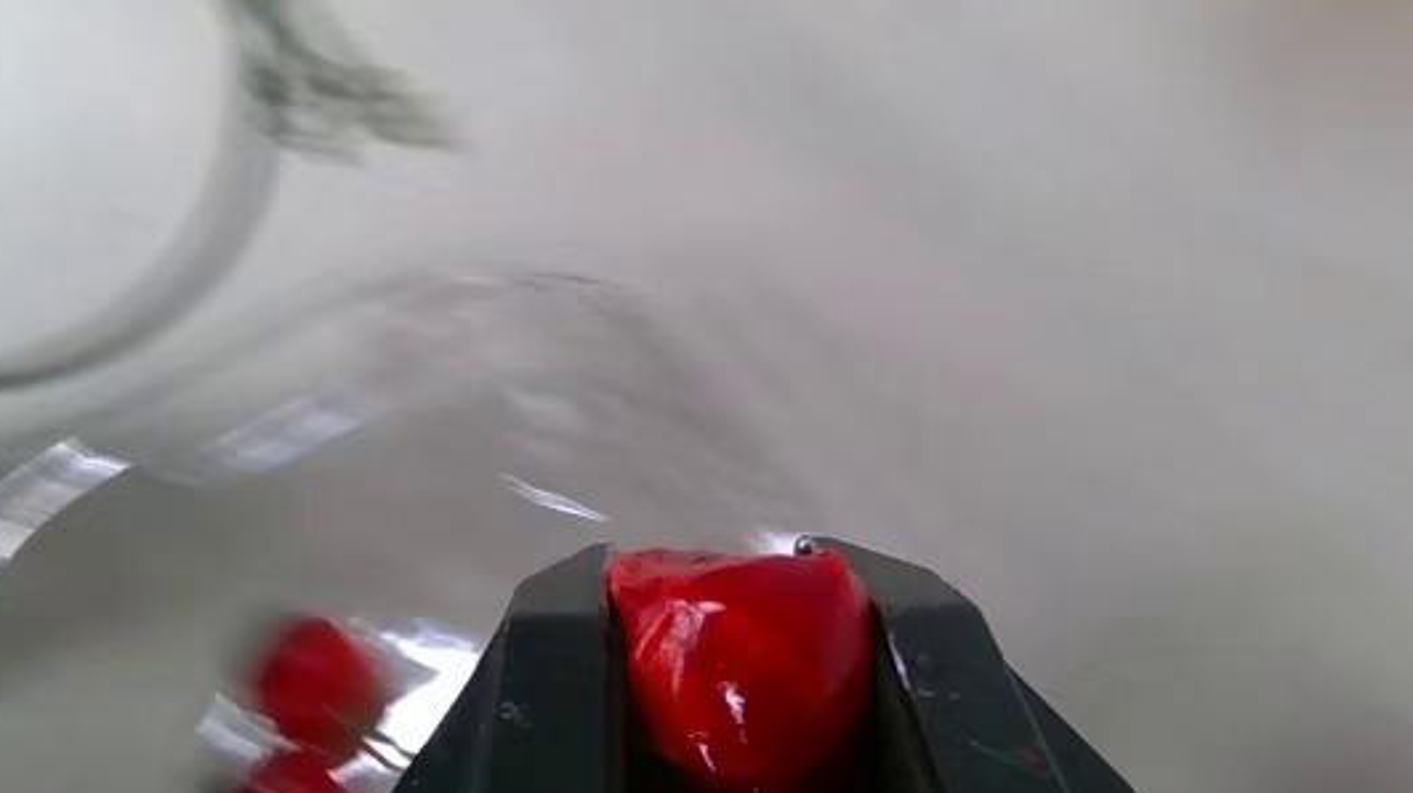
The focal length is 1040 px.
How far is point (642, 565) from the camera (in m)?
0.082
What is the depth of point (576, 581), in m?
0.082
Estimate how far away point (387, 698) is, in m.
0.258
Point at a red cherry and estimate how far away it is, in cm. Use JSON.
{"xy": [315, 687], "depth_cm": 24.4}
